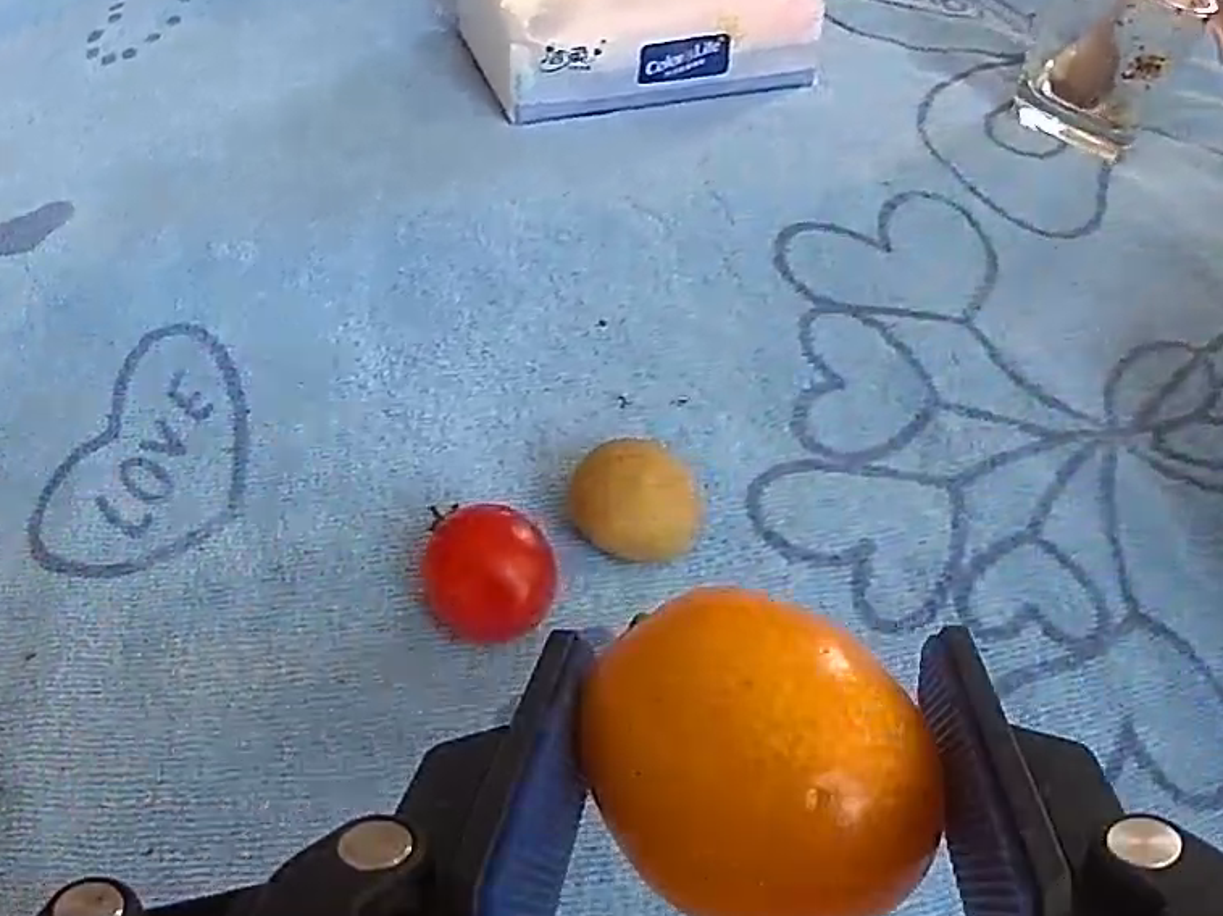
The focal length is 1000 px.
**Question:** Suppose the orange at [763, 766] is moved to where the red cherry tomato at [486, 563] now sits. Which way does it go in the image, left or right?
**Answer:** left

**Question:** Suppose we store range-from-camera for the red cherry tomato at [486, 563] and the orange at [763, 766]. Which gets the maximum of the two ranges, the orange at [763, 766] or the red cherry tomato at [486, 563]?
**Answer:** the red cherry tomato

**Question:** If the orange at [763, 766] were pushed straight away from the red cherry tomato at [486, 563], which way would it move from the camera's view, right or left?
**Answer:** right

